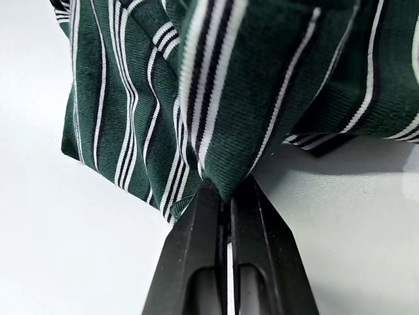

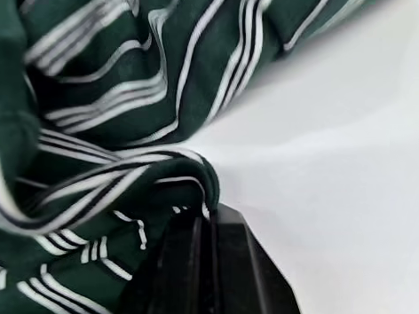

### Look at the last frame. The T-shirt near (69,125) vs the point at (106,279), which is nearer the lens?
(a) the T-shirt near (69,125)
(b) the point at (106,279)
(b) the point at (106,279)

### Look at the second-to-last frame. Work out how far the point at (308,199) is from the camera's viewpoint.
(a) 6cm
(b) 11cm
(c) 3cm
(b) 11cm

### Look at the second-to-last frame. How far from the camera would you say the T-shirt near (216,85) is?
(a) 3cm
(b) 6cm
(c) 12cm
(b) 6cm

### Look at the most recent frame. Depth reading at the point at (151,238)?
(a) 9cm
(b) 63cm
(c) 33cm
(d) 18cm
(a) 9cm

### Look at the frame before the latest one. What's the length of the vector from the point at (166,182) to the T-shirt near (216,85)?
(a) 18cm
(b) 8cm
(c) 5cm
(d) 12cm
(b) 8cm

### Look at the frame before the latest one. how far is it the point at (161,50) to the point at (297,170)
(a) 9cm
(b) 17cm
(a) 9cm

